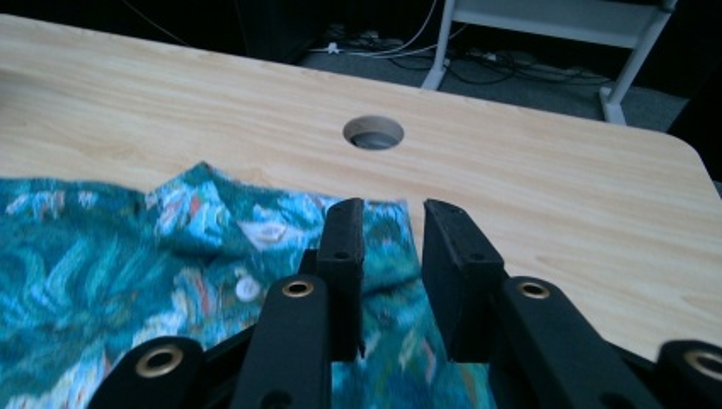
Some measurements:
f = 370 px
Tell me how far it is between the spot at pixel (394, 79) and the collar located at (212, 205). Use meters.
1.526 meters
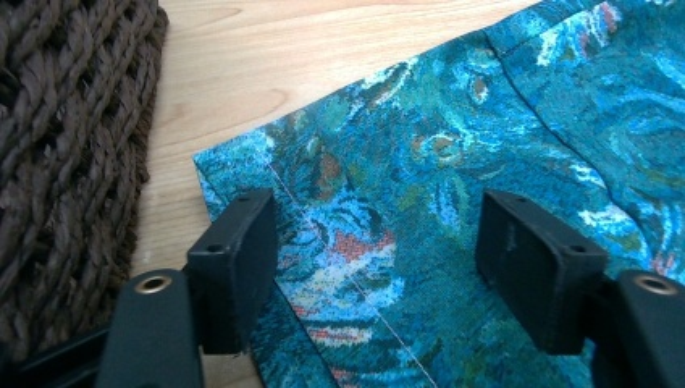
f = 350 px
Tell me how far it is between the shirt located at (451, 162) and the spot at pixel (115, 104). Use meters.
0.110 meters
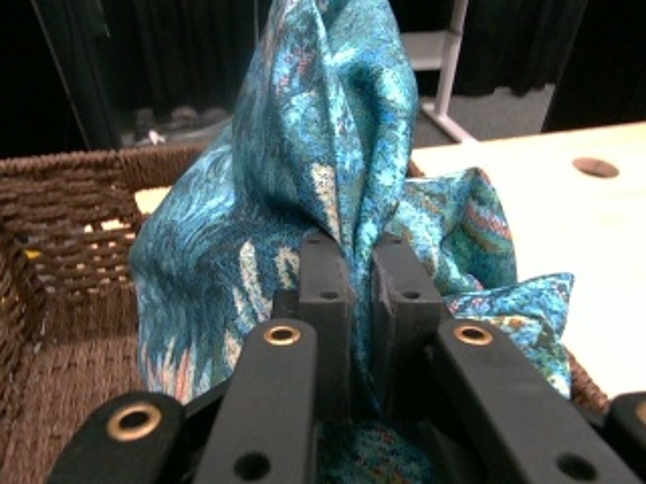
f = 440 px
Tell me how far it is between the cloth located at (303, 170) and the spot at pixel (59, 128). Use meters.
1.281 meters
